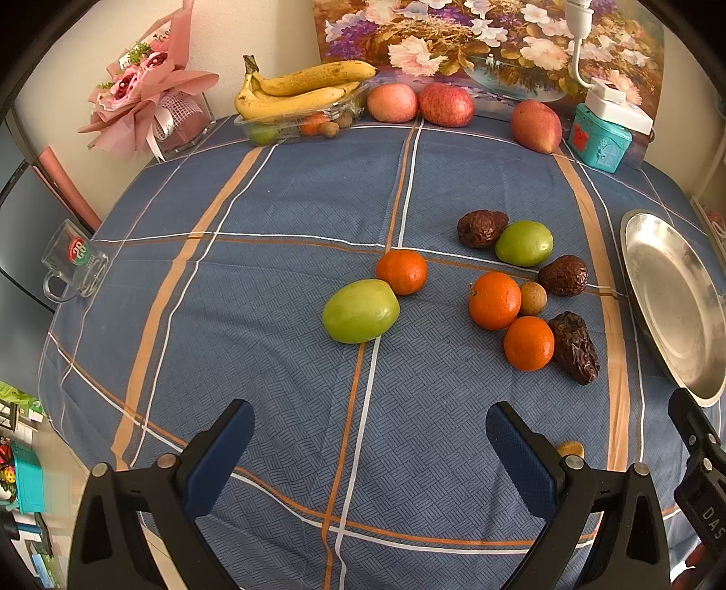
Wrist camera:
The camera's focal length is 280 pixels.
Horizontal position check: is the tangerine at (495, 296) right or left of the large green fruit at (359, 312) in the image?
Right.
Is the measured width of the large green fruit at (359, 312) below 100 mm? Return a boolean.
True
